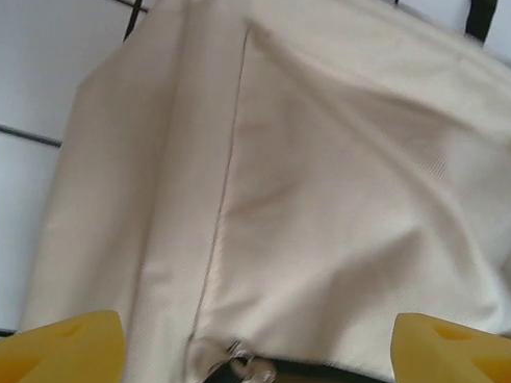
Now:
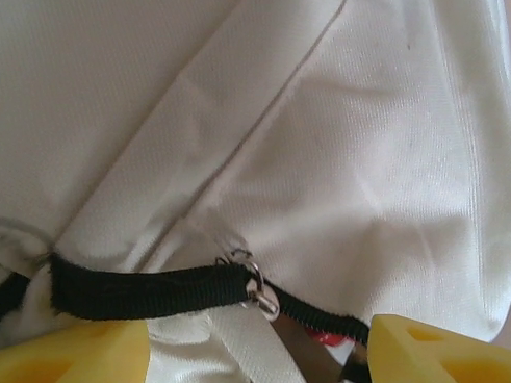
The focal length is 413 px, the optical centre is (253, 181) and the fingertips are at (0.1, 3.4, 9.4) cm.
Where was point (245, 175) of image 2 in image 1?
[220, 293]
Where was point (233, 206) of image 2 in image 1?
[220, 317]
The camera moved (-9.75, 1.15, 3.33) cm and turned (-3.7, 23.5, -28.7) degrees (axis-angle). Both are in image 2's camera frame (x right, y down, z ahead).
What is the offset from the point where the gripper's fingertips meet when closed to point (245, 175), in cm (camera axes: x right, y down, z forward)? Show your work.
Match in image 1: (220, 293)
Lens distortion: small
Corrected for the turn = (220, 293) rotated by (3.7, -23.5, 28.7) degrees = (-11, 201)
Disparity in x = -11 - 245 = -256 px
Pixels from centre = -11 - 253 = -264 px
Depth = (focal length × move right - pixels from centre × move ahead) / disparity = (413 × (-9.75) - (-264) × 3.33) / (-256) = (-4026.75 - (-879.12)) / (-256) = -3147.63 / (-256) = 12.3 cm
Right of the camera = (x - centre x) × depth / focal length = (245 - 253) × 12.3 / 413 = -0.2 cm
Down from the camera = (y - centre y) × depth / focal length = (175 - 181) × 12.3 / 413 = -0.2 cm
From the fingertips = (right, down, depth) - fingertips = (-0.2, -0.2, 12.3) - (0.1, 3.4, 9.4) = (-0.3, -3.6, 2.9) cm
Between the fingers? no
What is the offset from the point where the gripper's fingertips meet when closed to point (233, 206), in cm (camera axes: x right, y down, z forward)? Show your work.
Match in image 1: (220, 317)
Lens distortion: small
Corrected for the turn = (220, 317) rotated by (3.7, -23.5, 28.7) degrees = (-25, 225)
Disparity in x = -25 - 233 = -258 px
Pixels from centre = -25 - 253 = -278 px
Depth = (focal length × move right - pixels from centre × move ahead) / disparity = (413 × (-9.75) - (-278) × 3.33) / (-258) = (-4026.75 - (-925.74)) / (-258) = -3101.01 / (-258) = 12.0 cm
Right of the camera = (x - centre x) × depth / focal length = (233 - 253) × 12.0 / 413 = -0.6 cm
Down from the camera = (y - centre y) × depth / focal length = (206 - 181) × 12.0 / 413 = 0.7 cm
From the fingertips = (right, down, depth) - fingertips = (-0.6, 0.7, 12.0) - (0.1, 3.4, 9.4) = (-0.7, -2.7, 2.6) cm
Between the fingers? no
